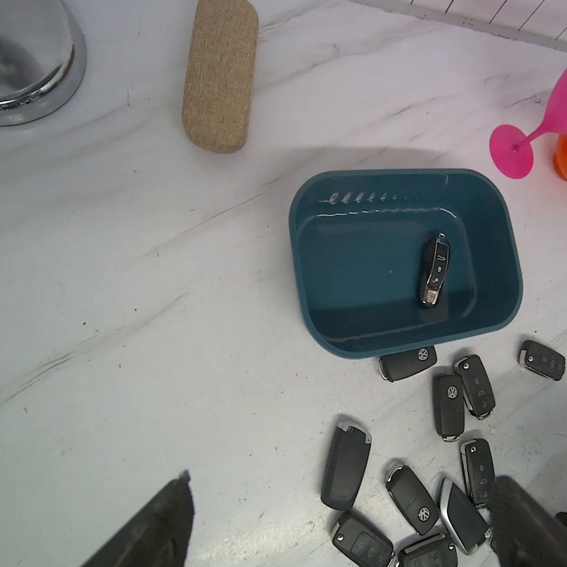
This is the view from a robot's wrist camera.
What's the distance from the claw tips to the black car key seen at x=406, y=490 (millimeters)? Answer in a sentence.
That's about 298 mm.
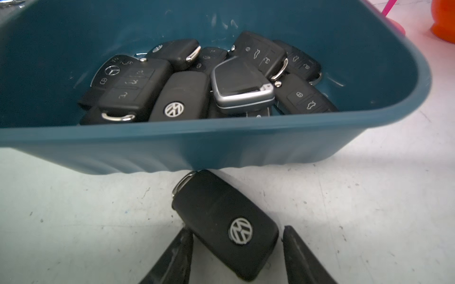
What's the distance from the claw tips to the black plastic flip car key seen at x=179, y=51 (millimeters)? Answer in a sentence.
That's about 135 mm.
